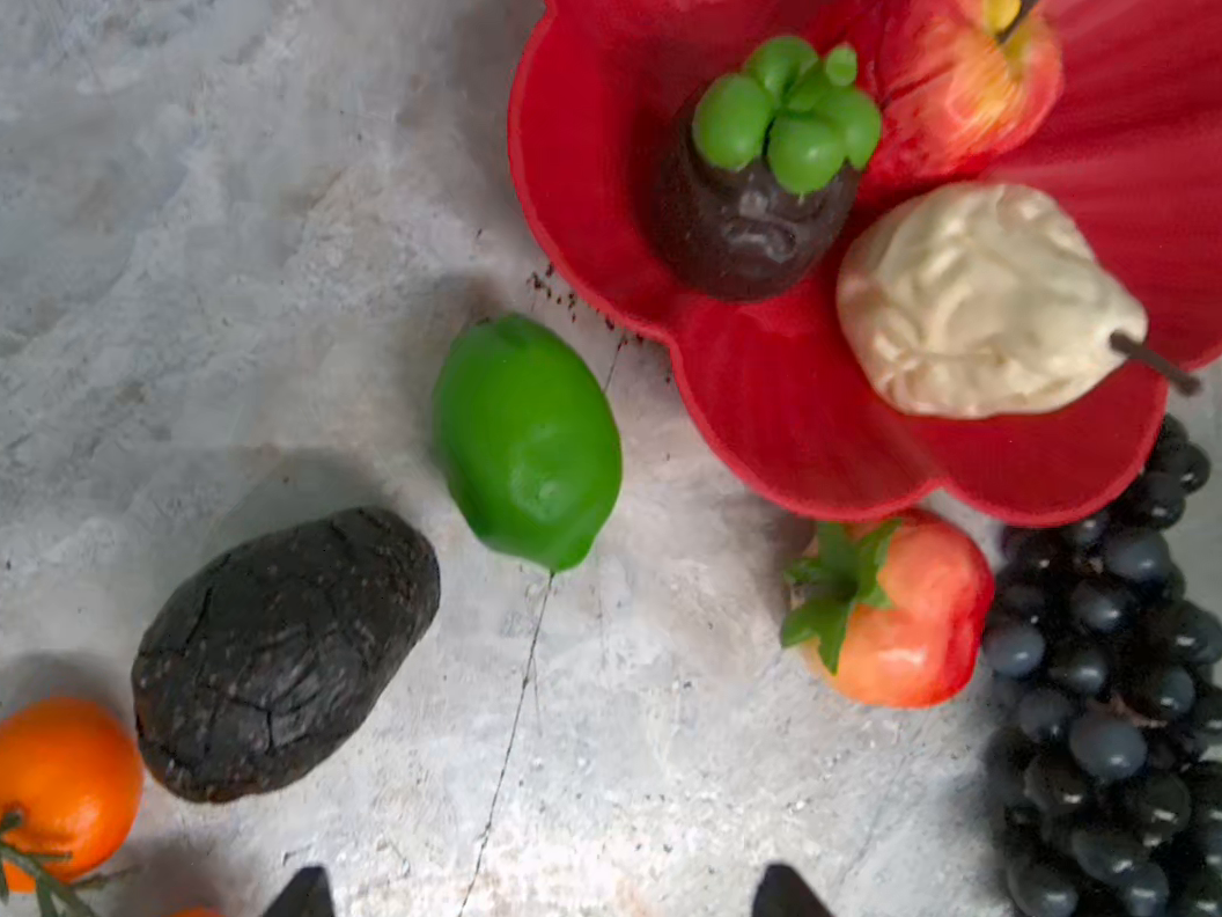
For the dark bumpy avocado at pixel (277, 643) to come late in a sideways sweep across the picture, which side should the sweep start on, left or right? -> right
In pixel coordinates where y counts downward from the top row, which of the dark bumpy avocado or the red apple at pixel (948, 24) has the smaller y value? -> the red apple
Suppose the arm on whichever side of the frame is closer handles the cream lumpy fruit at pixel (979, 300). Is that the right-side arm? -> yes
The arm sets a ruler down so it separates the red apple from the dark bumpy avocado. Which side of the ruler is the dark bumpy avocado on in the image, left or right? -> left
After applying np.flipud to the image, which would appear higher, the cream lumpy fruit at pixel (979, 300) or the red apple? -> the cream lumpy fruit
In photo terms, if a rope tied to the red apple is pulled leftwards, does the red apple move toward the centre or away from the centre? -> toward the centre
